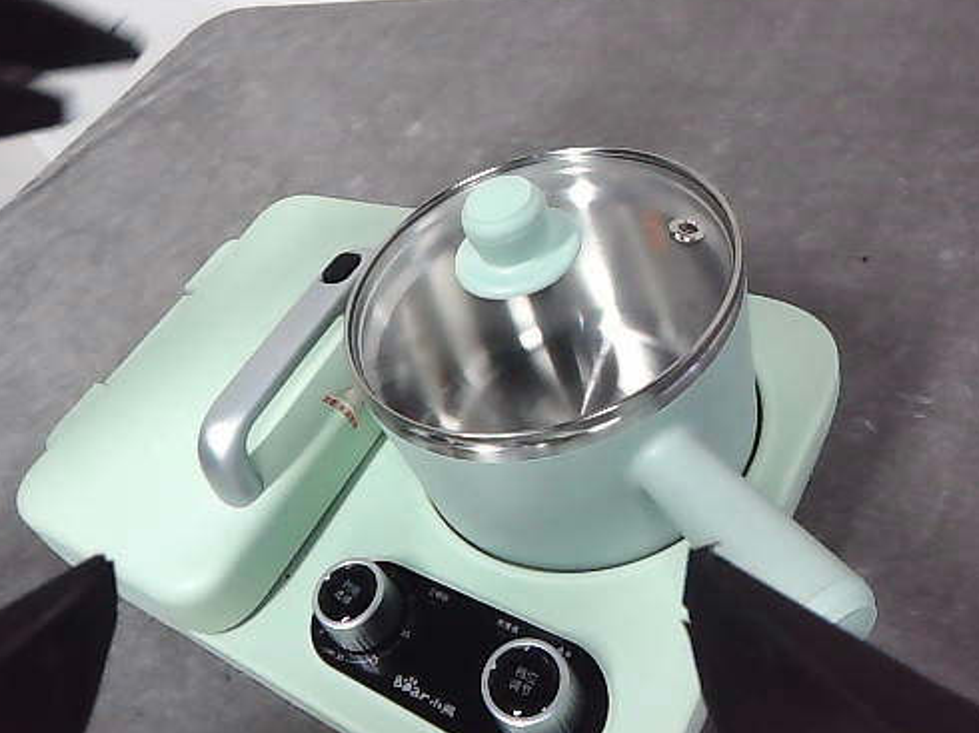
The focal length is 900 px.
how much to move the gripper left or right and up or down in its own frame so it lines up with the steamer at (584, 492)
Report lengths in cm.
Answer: Right 6.5 centimeters; down 8.6 centimeters
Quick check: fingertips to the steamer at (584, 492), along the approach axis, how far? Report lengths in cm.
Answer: Approximately 17.8 centimeters
